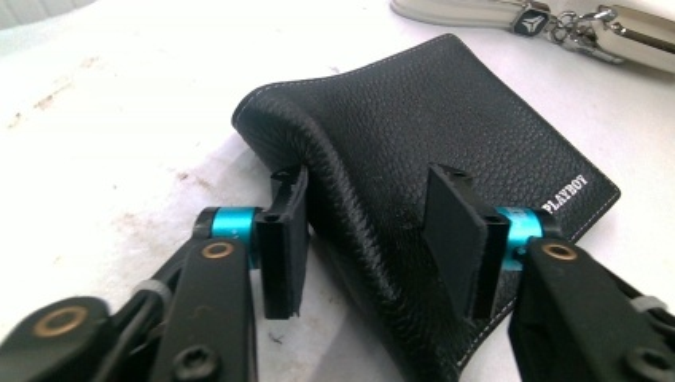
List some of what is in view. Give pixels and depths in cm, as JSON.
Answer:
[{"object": "black leather wallet", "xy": [444, 136], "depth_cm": 12.4}, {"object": "pale strap", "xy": [557, 19], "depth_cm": 19.6}]

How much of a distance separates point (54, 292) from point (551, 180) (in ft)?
0.523

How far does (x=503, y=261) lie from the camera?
7.6cm

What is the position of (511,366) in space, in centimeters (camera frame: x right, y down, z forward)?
(5.2, 5.3, 10.3)

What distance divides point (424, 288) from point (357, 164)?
0.136 feet

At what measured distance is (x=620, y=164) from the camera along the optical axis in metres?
0.161

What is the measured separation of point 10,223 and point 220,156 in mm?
60

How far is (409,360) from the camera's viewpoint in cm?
8.9

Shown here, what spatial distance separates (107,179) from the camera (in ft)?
0.356

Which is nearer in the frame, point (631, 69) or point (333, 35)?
point (333, 35)

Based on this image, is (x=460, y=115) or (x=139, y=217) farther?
(x=460, y=115)

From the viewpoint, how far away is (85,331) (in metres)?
0.047

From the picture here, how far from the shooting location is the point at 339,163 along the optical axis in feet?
0.328

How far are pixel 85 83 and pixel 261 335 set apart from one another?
4.32 inches

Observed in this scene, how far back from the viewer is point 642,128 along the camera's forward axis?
0.179 meters

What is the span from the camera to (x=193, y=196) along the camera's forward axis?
0.111m

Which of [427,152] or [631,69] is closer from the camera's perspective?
[427,152]

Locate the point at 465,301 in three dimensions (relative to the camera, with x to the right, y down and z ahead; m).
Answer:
(0.028, 0.024, 0.074)
